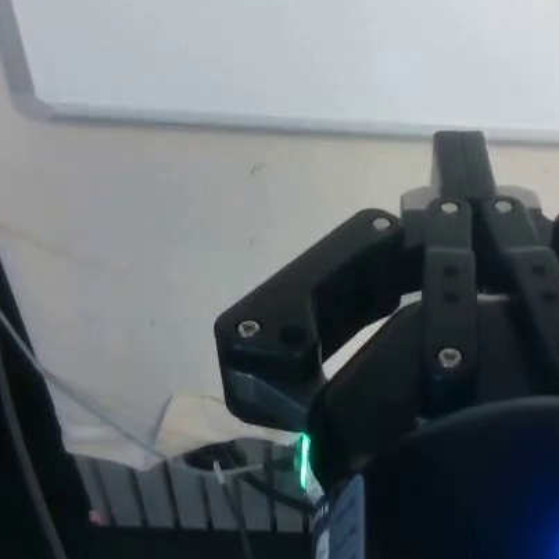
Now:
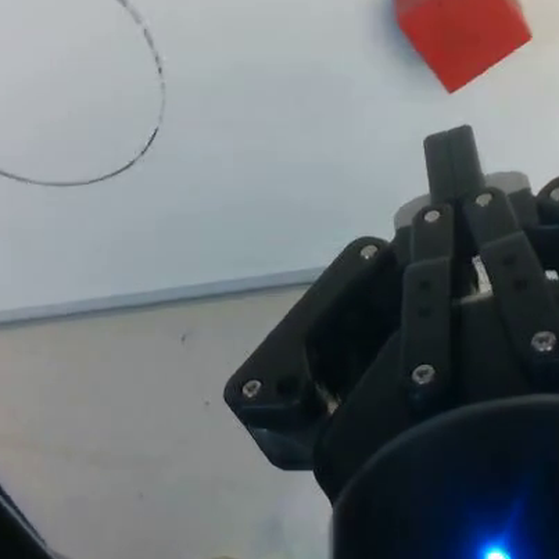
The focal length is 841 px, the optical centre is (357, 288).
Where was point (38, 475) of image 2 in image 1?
[55, 283]
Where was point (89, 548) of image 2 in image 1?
[80, 367]
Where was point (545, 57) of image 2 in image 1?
out of view
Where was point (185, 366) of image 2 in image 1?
[245, 198]
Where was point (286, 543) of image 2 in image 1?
hidden
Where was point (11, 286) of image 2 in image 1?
[107, 81]
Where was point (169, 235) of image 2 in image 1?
[284, 61]
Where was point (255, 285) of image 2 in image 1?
[347, 128]
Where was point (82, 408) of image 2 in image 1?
[127, 222]
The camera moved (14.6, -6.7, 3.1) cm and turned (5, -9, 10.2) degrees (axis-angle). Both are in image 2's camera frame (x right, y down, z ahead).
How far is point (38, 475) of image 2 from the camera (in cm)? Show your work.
In image 1: (55, 283)
Lens distortion: small
Corrected for the turn = (55, 283) rotated by (-5, 9, -10.2) degrees = (206, 395)
Parallax in x = 206 - 38 = 168 px
Pixels from centre = 206 - 357 = -151 px
Depth = (focal length * move right - pixels from centre * move ahead) / parallax = (841 * 14.6 - (-151) * 3.1) / 168 = (12278.6 - (-468.1)) / 168 = 12746.7 / 168 = 75.9 cm
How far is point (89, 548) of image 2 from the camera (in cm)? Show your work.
In image 1: (80, 367)
Lens distortion: small
Corrected for the turn = (80, 367) rotated by (-5, 9, -10.2) degrees = (241, 473)
Parallax in x = 241 - 89 = 152 px
Pixels from centre = 241 - 357 = -116 px
Depth = (focal length * move right - pixels from centre * move ahead) / parallax = (841 * 14.6 - (-116) * 3.1) / 152 = (12278.6 - (-359.6)) / 152 = 12638.2 / 152 = 83.1 cm
